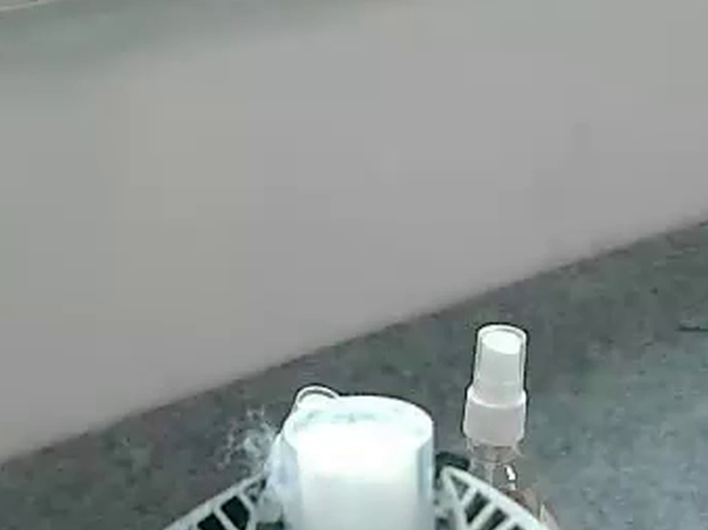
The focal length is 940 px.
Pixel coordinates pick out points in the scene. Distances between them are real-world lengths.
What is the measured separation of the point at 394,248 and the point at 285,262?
7.3 centimetres

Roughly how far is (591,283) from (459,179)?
128mm

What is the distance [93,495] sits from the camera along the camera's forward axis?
481 millimetres

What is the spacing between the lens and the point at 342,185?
53.6 centimetres

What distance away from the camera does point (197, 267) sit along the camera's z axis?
51.2cm

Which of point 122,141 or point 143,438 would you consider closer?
point 122,141

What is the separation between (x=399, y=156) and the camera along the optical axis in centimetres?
54.6

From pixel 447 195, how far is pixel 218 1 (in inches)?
7.43

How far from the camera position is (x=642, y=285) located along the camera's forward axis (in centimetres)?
62.9

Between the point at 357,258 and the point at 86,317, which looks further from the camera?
the point at 357,258

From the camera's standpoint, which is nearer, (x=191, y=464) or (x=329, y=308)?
(x=191, y=464)

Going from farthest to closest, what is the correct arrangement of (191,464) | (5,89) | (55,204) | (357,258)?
(357,258) > (191,464) > (55,204) > (5,89)

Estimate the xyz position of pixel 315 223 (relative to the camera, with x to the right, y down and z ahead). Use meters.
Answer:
(-0.022, -0.024, 0.538)

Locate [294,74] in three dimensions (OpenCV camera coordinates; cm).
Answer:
(-3.1, -9.6, 49.2)

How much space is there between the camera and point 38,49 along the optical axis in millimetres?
425

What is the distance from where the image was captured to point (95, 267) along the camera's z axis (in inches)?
18.99

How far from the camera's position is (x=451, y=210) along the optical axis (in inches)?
22.96

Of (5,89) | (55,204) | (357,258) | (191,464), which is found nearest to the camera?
(5,89)

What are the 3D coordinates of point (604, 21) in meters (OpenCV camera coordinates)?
(0.147, -0.142, 0.577)

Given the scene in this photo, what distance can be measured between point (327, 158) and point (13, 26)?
17.6 centimetres

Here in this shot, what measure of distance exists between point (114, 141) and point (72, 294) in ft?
0.27

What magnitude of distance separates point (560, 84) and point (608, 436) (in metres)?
0.21

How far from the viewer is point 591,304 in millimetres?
612
